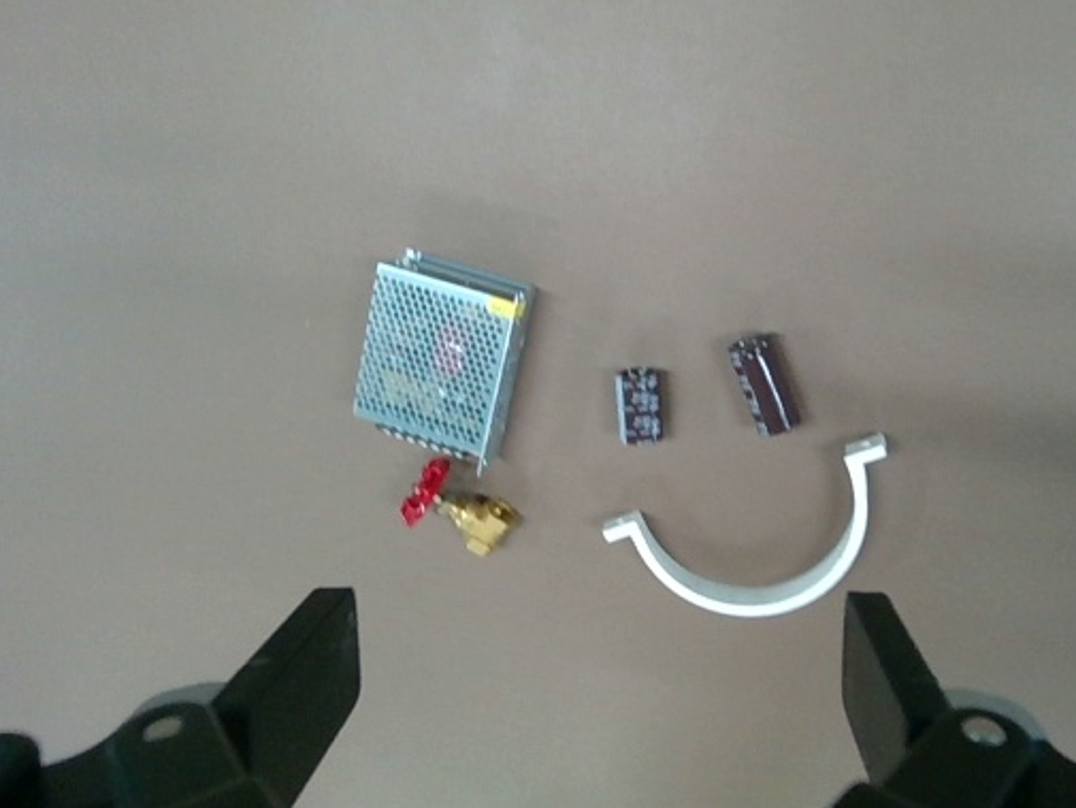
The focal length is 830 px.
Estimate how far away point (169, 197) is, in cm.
60.7
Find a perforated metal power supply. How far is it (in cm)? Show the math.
Location: (448, 320)
Endpoints: (421, 442), (459, 265)
Apparent span = sqrt((459 - 421)**2 + (442 - 265)**2) = 181 px
Physical span ~ 12.4 cm
Distance = focal length * physical span / apparent span = 830 * 12.4 / 181 = 56.9 cm
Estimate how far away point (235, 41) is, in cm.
57.4
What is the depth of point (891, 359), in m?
0.53
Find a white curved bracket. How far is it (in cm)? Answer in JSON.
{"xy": [742, 602], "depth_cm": 56.3}
